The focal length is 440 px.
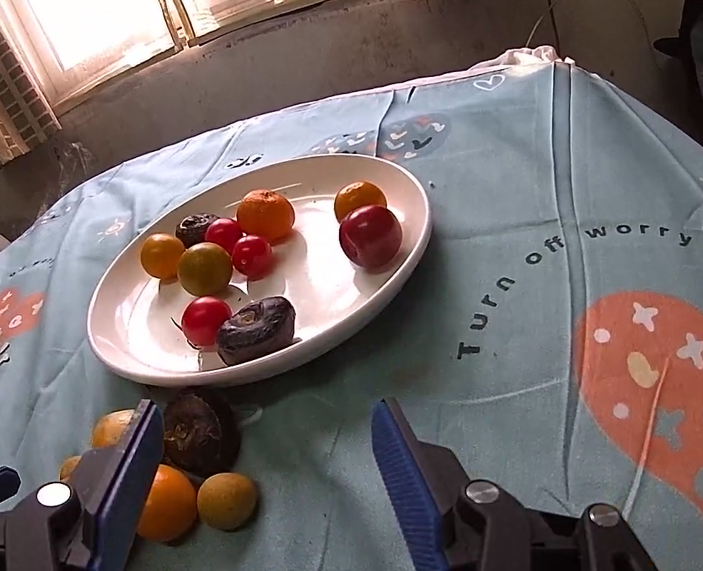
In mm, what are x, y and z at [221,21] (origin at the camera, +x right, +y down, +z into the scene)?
(-290, -659, 904)

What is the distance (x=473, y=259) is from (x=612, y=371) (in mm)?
110

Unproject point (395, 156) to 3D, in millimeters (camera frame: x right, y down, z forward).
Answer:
(41, -111, 369)

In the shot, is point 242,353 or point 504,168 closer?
point 242,353

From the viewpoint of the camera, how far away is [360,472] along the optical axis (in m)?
0.175

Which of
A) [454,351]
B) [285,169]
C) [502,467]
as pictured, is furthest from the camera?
[285,169]

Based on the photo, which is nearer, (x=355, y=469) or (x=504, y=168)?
(x=355, y=469)

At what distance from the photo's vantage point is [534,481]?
14.9 centimetres

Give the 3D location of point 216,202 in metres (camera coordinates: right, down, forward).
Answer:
(-0.123, -0.078, 0.387)

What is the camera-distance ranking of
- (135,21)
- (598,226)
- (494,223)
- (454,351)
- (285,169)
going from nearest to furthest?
(454,351) < (598,226) < (494,223) < (285,169) < (135,21)

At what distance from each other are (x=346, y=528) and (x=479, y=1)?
3.616 feet

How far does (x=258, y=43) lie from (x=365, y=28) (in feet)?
0.877

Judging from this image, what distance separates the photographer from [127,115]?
1.053m

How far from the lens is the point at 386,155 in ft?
1.222

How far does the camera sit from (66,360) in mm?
291

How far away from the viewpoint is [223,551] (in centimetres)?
15.8

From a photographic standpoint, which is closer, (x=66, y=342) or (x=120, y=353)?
(x=120, y=353)

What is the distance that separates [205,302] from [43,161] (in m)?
1.316

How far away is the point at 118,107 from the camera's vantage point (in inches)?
40.80

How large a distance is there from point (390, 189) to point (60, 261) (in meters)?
0.351

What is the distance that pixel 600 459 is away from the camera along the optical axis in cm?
14.3

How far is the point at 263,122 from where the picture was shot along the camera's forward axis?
0.599 m

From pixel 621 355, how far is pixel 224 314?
0.215m
